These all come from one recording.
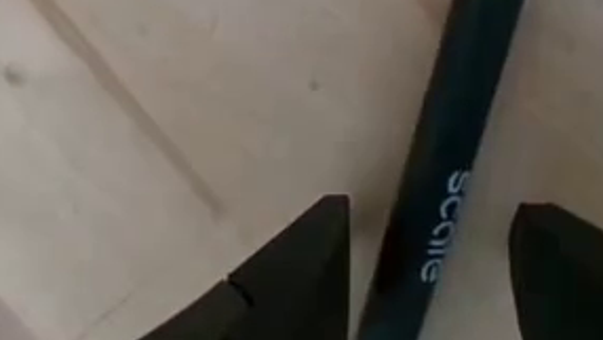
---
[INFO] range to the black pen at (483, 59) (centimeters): 9.6
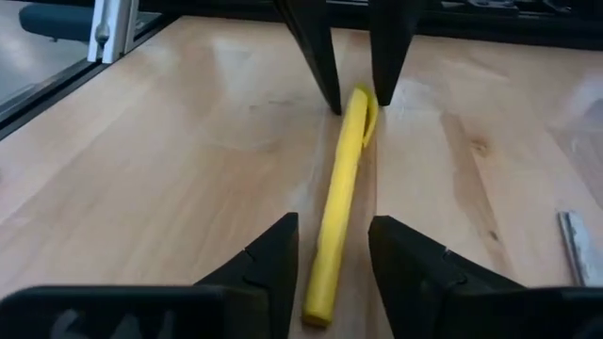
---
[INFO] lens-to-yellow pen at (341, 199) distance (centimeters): 9.9
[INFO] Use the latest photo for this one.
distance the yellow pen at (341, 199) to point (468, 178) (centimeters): 5.3
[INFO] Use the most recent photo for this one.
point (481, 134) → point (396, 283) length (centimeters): 9.0
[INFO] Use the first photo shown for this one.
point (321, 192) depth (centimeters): 11.4
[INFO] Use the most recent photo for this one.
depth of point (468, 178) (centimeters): 11.5
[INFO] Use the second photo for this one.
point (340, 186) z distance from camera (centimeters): 10.3
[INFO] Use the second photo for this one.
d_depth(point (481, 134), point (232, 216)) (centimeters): 2.9
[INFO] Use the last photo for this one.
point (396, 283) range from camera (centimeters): 8.1
